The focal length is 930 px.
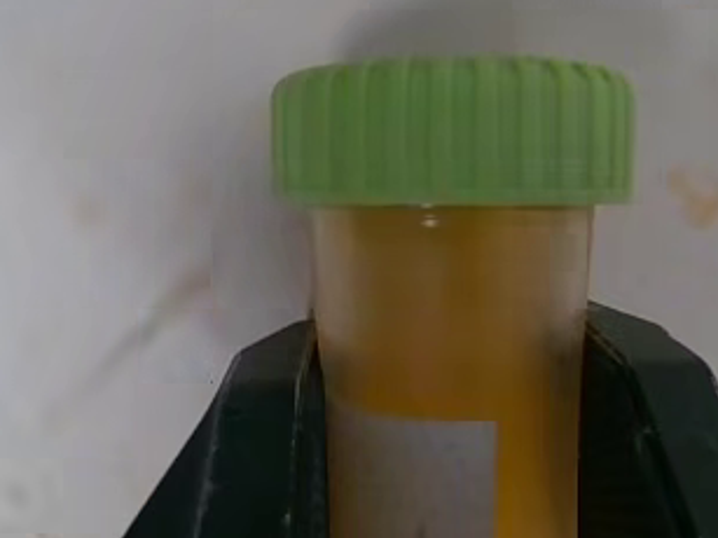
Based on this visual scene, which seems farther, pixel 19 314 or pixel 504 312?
pixel 19 314

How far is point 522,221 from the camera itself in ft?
0.26

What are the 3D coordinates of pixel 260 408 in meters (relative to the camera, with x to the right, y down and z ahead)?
(-0.008, 0.011, 0.076)

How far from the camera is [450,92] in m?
0.07

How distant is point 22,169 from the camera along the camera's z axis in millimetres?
104

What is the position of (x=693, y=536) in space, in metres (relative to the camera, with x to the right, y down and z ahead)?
(0.023, 0.018, 0.063)

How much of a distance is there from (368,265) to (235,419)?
1.8 centimetres

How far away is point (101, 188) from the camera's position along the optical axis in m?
0.10

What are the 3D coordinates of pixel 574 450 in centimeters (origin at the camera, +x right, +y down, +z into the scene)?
(2.0, 1.7, 8.6)

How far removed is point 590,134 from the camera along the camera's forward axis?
0.256ft

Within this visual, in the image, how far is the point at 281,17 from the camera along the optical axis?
102 millimetres

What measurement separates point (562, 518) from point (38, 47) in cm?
7.4

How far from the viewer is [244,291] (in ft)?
0.35

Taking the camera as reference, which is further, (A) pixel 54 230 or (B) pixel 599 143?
(A) pixel 54 230

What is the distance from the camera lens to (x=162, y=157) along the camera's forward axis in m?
0.10

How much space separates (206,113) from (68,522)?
5.2 cm

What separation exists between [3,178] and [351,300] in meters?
0.05

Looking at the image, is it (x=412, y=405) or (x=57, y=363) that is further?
(x=57, y=363)

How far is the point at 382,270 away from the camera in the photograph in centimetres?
8.1

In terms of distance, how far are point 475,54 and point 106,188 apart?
4.4 cm
